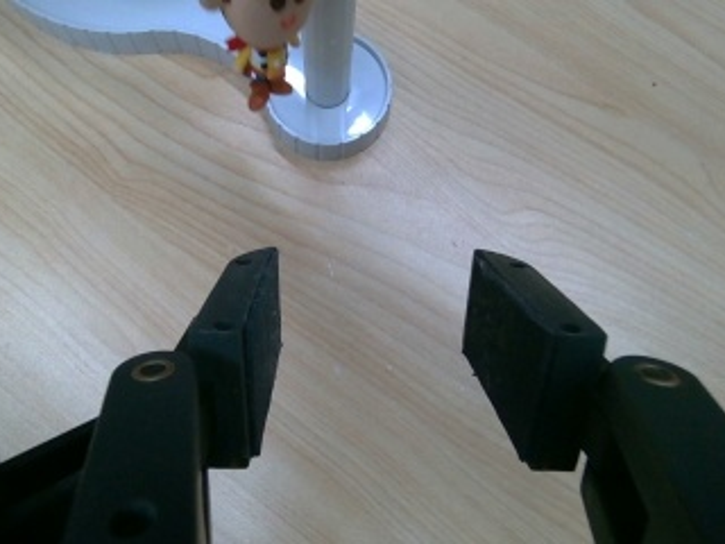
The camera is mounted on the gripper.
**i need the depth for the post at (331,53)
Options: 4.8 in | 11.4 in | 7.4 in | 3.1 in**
7.4 in

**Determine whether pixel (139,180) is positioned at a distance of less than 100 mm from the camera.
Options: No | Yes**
No

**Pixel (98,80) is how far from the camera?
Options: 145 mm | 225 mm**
225 mm

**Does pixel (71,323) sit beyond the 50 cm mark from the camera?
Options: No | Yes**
No

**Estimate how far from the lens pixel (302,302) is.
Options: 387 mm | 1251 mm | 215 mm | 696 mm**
215 mm

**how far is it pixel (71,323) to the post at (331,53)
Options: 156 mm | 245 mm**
156 mm

